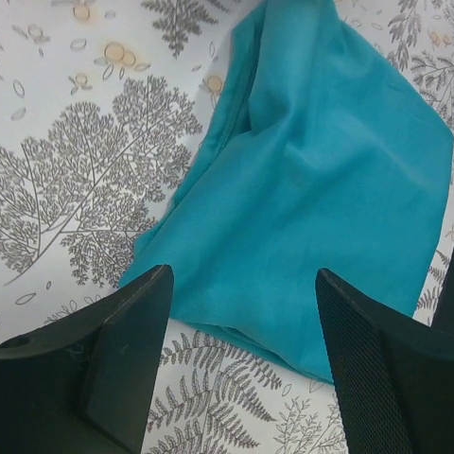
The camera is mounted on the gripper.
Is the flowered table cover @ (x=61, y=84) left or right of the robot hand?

Left.

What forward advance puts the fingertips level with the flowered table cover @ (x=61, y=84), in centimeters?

Approximately 9.2 centimeters.

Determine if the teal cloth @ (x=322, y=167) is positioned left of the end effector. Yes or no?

No.

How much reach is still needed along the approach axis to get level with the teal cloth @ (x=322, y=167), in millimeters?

Approximately 86 millimeters.

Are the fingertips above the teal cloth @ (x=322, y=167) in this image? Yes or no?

No.

